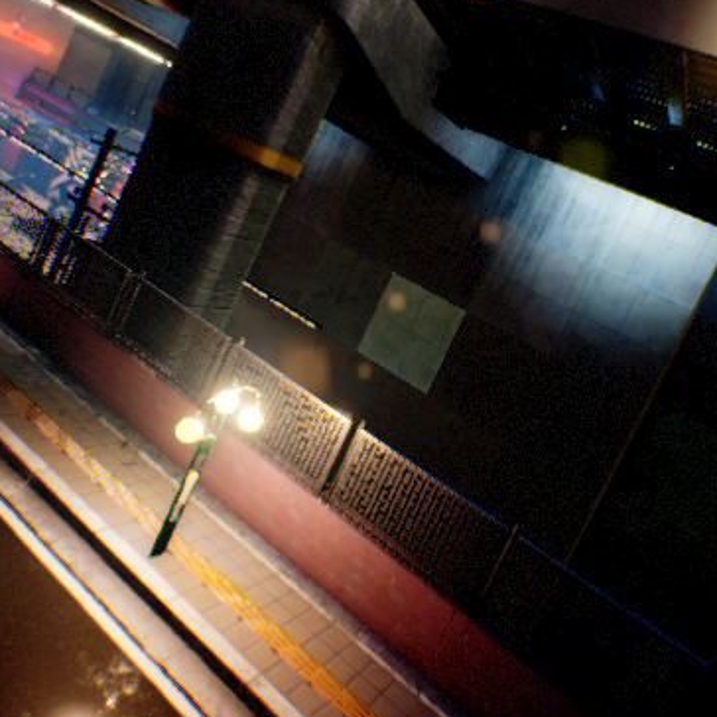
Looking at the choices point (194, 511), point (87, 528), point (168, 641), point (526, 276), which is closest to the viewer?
point (168, 641)

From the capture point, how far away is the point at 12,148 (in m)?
51.9

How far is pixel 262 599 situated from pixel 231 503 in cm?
183

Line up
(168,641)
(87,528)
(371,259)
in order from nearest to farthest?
(168,641) < (87,528) < (371,259)

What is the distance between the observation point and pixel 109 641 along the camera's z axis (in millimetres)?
7566

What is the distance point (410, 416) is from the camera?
68.9ft

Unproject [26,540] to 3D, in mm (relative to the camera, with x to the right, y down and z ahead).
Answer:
(-3842, 2057, 8421)

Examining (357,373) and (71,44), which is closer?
(357,373)

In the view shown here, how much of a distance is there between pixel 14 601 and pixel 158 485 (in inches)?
107

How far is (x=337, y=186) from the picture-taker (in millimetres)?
22371

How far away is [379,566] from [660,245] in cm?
1293

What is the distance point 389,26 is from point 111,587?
10.7m

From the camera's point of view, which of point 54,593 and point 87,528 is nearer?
point 54,593

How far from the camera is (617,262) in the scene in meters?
17.4

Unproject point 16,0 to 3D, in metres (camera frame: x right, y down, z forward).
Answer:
(-25.52, -27.23, 47.85)

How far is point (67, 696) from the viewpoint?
22.4ft

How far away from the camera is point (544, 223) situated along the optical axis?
60.8 feet

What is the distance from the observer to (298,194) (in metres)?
23.3

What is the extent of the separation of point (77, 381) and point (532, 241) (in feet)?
42.4

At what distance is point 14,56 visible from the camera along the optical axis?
4999 cm

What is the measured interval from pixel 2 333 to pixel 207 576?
22.2 ft

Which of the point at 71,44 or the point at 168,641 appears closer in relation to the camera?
the point at 168,641

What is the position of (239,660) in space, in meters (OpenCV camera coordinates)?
(-1.23, 3.24, 7.69)
